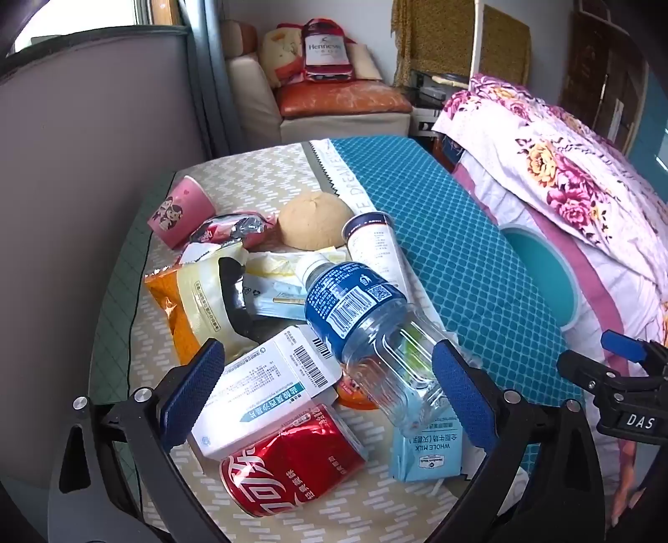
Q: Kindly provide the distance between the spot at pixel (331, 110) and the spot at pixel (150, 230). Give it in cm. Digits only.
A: 96.8
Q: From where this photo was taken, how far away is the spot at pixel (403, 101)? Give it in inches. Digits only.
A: 39.9
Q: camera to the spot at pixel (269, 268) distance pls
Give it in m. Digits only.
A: 0.257
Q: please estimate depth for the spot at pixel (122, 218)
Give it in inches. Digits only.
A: 16.9
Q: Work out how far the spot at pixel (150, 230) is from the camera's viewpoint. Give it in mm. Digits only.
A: 345
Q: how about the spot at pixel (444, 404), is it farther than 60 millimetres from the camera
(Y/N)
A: Y.
